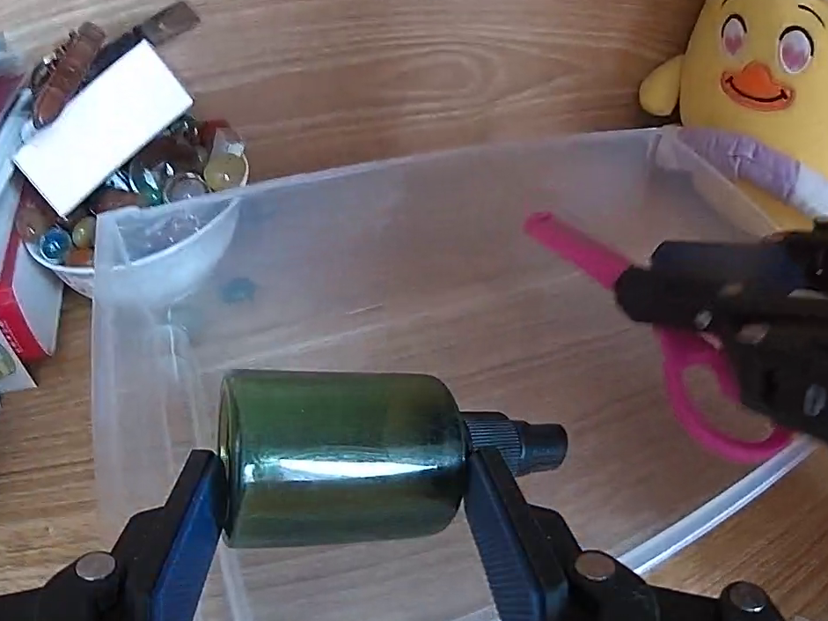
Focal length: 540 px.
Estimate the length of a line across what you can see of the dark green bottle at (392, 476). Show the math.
True size: about 3.8 cm
Edges: (392, 373), (392, 538)
Apparent size = 538 - 373 = 165 px
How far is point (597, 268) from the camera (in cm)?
17.4
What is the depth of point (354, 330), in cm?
23.6
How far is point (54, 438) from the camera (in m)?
0.203
